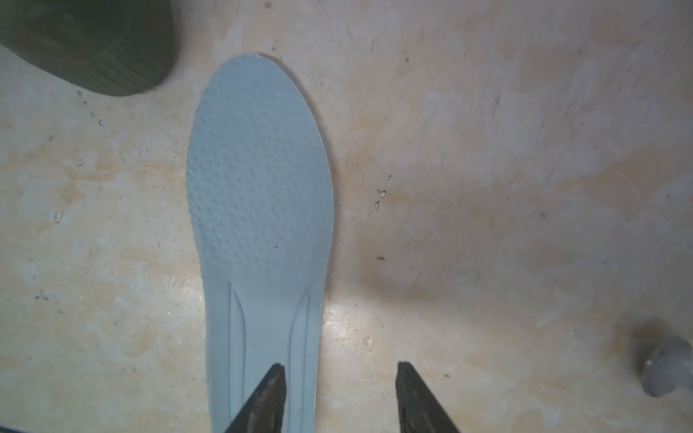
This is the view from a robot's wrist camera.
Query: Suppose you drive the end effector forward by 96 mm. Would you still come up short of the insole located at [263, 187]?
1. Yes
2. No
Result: 2
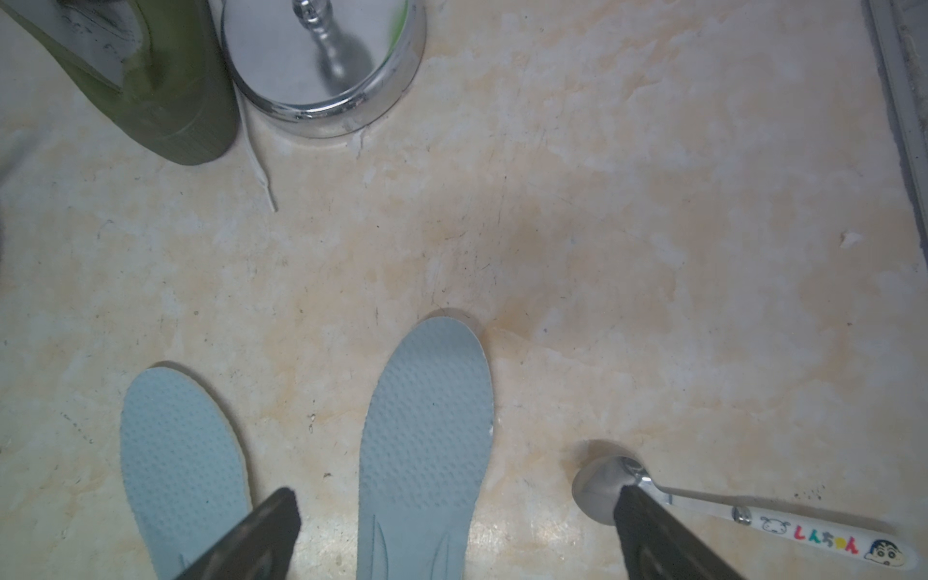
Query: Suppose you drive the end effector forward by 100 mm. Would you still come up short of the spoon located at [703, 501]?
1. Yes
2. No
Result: 2
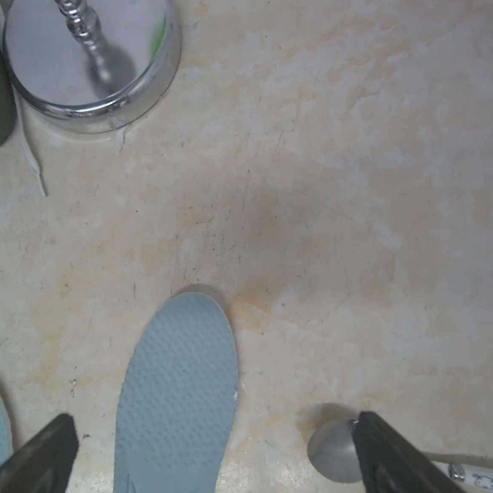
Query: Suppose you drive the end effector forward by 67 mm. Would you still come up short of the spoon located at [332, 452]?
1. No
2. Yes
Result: 1
